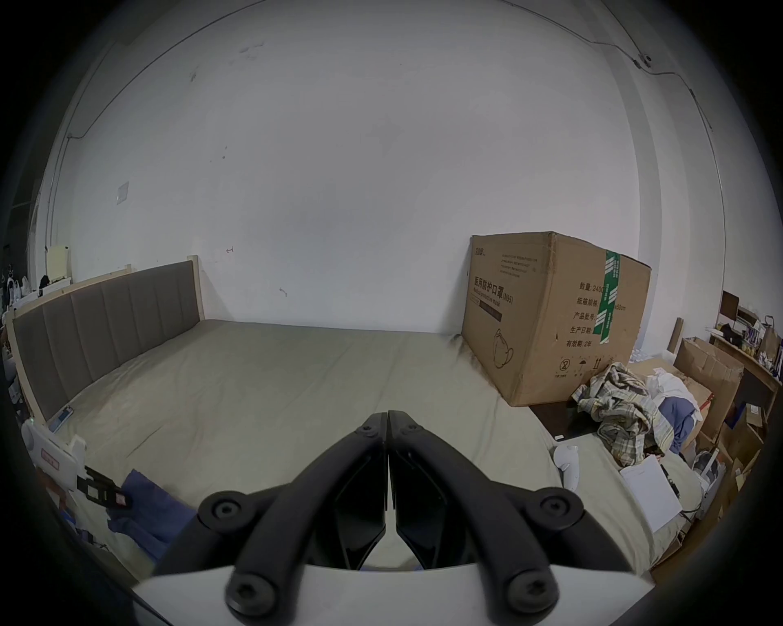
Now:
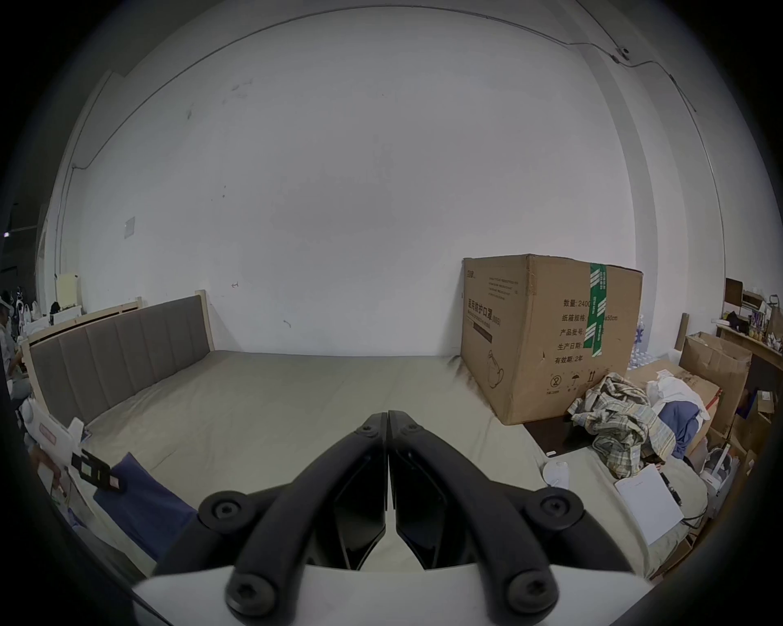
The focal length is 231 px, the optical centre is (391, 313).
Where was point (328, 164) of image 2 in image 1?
[338, 128]
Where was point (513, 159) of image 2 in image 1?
[528, 143]
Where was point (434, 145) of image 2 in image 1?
[451, 119]
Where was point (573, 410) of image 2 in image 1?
[577, 396]
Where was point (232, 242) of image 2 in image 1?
[229, 205]
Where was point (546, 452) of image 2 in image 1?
[554, 436]
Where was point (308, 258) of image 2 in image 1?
[310, 224]
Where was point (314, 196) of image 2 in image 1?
[321, 159]
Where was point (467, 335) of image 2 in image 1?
[472, 313]
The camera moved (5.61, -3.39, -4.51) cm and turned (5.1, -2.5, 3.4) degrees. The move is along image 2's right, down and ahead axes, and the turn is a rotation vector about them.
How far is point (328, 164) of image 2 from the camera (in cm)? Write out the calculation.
Match in image 1: (338, 128)
Lens distortion: too large to triangulate
Depth by eye: about 99.8 cm
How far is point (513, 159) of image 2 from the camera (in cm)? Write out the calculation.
Match in image 1: (528, 143)
Lens distortion: too large to triangulate
Depth by eye: about 95.4 cm
